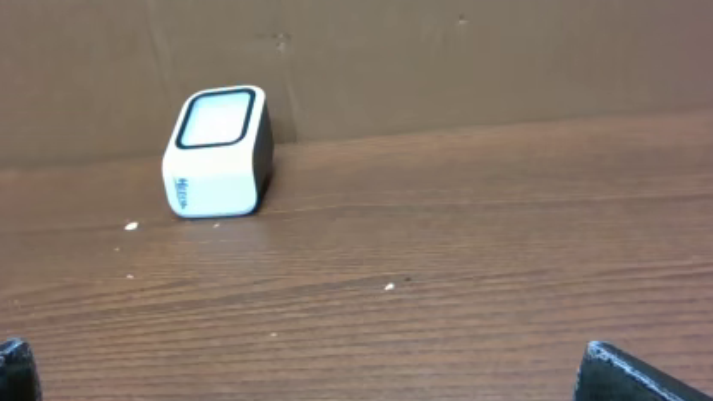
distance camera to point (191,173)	50.0 centimetres
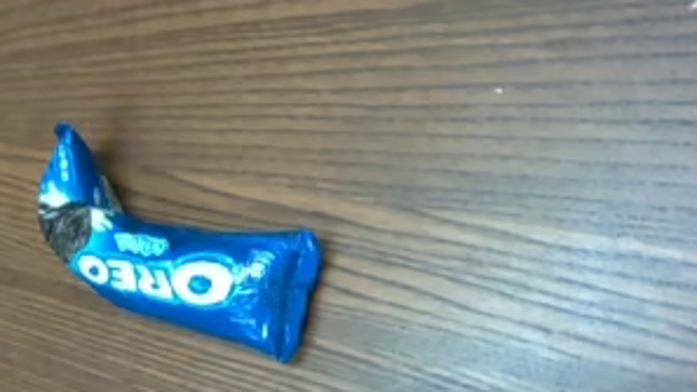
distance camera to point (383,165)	37.3 centimetres
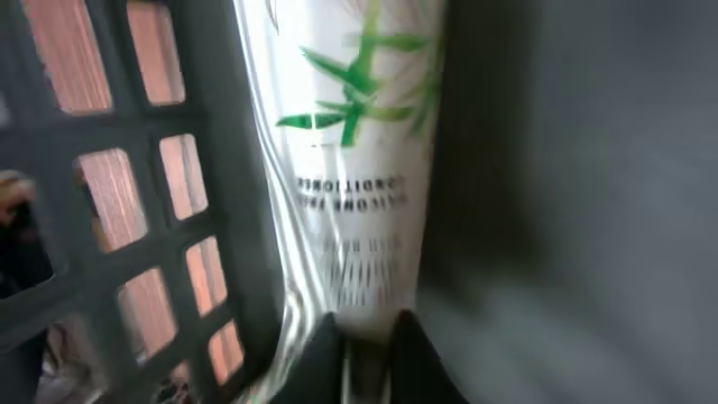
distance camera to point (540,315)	11.6 centimetres
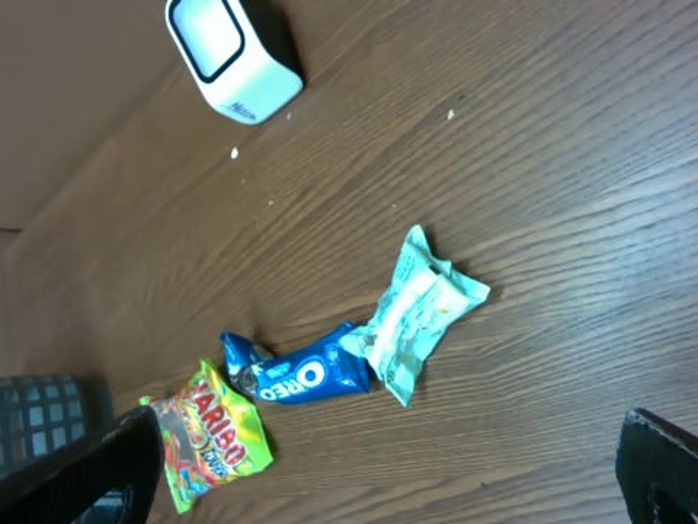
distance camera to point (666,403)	27.1 centimetres
